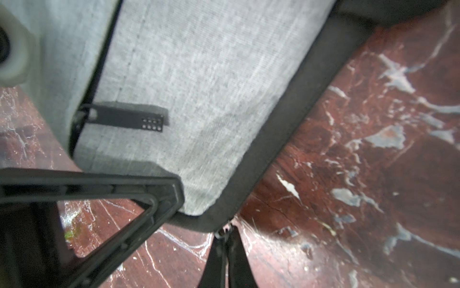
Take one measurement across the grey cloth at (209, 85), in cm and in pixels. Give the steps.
Physical size ≈ 8.1 cm
Edge pixels: (111, 44), (270, 111)
Size in pixels = √((270 - 111)² + (111 - 44)²) = 173 px
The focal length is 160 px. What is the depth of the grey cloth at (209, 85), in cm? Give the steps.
Depth = focal length · physical size / size in pixels = 160 · 8.1 / 173 = 7.5 cm
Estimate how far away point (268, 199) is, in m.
0.098
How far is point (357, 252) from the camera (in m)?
0.085
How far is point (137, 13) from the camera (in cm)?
7.6
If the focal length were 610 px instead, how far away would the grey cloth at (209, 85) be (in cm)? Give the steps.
Depth = focal length · physical size / size in pixels = 610 · 8.1 / 173 = 28.6 cm
